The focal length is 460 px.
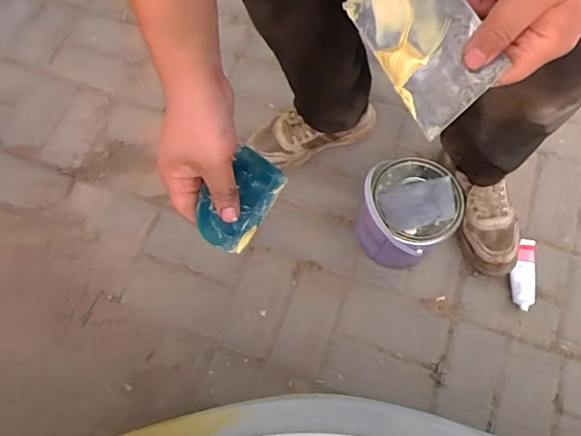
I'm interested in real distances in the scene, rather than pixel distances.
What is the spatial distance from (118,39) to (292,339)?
779 millimetres

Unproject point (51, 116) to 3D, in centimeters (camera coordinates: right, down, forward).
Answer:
(-52.2, -22.1, 100.2)

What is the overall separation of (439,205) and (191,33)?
1.725ft

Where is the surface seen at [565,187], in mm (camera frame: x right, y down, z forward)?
(570, -64, 953)

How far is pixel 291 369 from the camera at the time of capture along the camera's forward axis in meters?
0.827

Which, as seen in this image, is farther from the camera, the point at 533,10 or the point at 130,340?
the point at 130,340

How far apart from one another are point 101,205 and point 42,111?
27.9 cm

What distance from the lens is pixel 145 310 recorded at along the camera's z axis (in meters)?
0.871

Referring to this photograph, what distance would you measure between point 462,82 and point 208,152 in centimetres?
20.3

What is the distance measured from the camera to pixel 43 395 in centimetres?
80.8

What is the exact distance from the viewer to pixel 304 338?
0.848 metres

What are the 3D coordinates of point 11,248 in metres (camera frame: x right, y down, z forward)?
(-0.542, 0.060, 0.893)

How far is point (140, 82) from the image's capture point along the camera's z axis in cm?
107.7

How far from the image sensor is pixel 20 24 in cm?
110.9

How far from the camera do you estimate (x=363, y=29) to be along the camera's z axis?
37.9 cm

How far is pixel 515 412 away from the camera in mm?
795

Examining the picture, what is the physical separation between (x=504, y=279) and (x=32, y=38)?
1172 millimetres

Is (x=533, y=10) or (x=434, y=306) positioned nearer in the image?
(x=533, y=10)

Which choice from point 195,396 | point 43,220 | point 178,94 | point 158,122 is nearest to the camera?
point 178,94

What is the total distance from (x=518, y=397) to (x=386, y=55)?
0.703m

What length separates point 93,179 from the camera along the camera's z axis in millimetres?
942

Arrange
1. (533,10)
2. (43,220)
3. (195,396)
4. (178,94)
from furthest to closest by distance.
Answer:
1. (43,220)
2. (195,396)
3. (178,94)
4. (533,10)

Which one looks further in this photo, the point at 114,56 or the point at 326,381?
the point at 114,56
